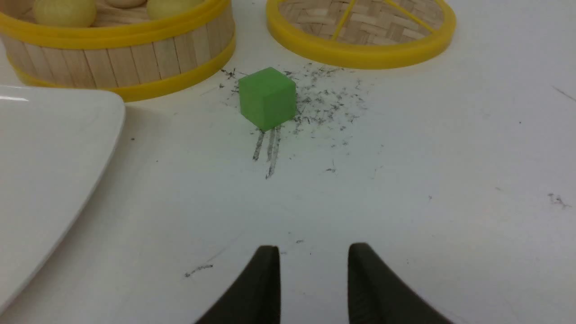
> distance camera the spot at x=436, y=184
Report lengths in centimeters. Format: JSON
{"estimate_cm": 29.9}
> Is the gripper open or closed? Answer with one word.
Open
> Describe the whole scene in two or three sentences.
A scuffed white tabletop holds a small green block, with part of a white dish at the left edge. At the top are a round woven container with yellow trim holding pale rounded items, and a round woven piece with a yellow rim that looks like its lid. Two dark gripper fingers reach in from the bottom of the view.
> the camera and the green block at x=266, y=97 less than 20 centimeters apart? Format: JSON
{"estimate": false}
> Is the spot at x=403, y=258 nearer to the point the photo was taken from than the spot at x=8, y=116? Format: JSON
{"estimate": true}
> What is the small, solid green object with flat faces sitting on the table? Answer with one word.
Block
